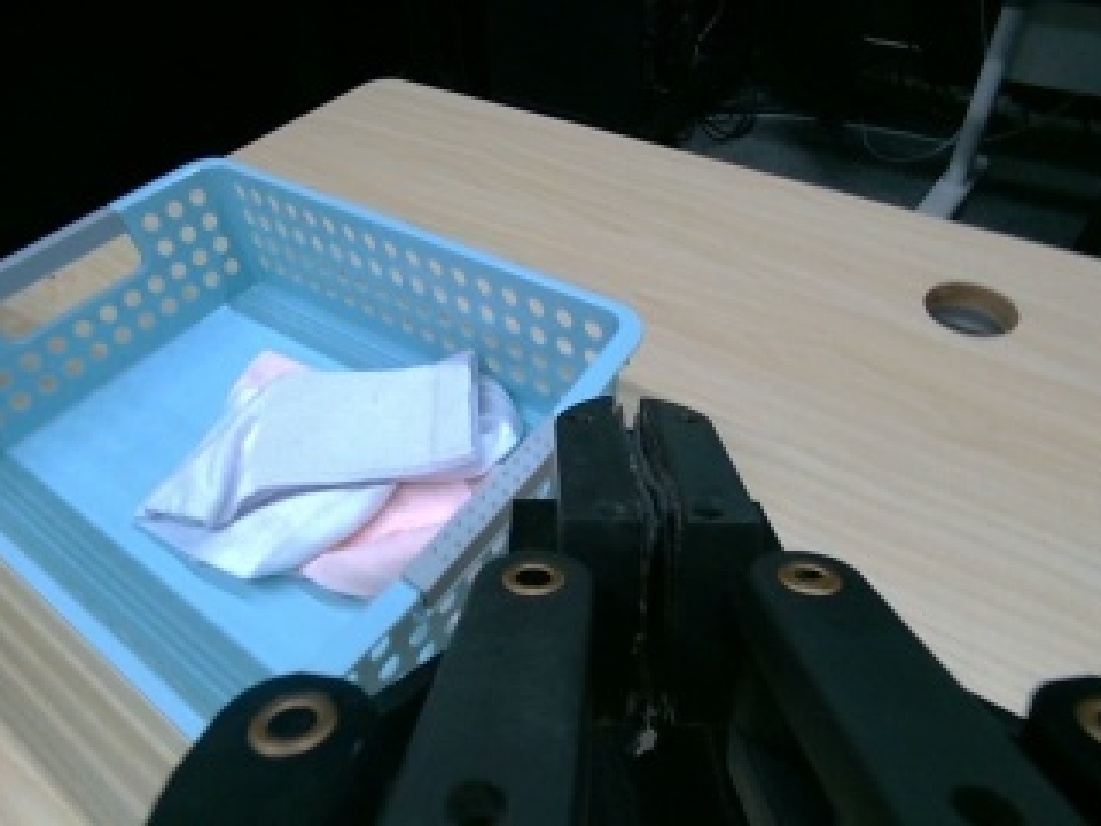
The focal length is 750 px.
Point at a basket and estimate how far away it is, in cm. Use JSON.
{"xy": [43, 421], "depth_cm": 39.3}
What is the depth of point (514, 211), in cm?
51.6
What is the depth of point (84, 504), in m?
0.357
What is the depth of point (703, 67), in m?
1.893
